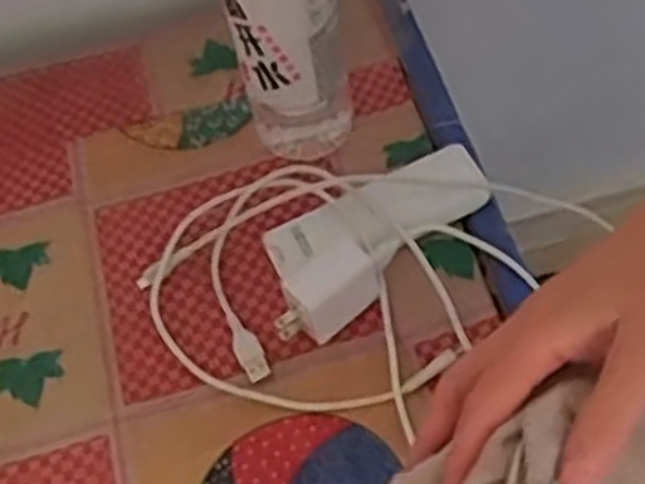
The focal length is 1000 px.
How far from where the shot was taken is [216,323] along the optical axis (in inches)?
22.82

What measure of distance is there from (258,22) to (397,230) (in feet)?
0.457

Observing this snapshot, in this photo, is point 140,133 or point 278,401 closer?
point 278,401

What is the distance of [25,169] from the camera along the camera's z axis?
0.667 m

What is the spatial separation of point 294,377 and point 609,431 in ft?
0.756

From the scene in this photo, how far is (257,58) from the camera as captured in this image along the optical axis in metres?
0.574

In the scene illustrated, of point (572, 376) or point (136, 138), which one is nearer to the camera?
point (572, 376)

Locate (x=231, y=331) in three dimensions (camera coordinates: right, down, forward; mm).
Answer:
(-50, 51, 569)

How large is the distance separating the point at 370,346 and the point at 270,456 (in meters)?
0.083

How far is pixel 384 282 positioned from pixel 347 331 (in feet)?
0.115

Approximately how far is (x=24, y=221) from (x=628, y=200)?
2.077 feet

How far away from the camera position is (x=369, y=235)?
572 millimetres

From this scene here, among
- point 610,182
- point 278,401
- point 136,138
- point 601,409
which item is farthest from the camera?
point 610,182

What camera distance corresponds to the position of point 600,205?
1.026 metres

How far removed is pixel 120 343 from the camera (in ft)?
1.902

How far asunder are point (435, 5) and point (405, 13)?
101 mm

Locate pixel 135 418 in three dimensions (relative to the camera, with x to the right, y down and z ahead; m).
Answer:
(-0.101, 0.096, 0.550)

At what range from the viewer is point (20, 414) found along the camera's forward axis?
1.842 ft

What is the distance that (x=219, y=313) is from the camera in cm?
58.4

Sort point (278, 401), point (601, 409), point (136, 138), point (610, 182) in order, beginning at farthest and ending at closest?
point (610, 182) > point (136, 138) > point (278, 401) > point (601, 409)

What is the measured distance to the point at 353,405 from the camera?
1.769ft

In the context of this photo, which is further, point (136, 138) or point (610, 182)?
point (610, 182)

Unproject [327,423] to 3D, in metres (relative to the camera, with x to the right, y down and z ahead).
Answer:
(0.003, 0.097, 0.534)
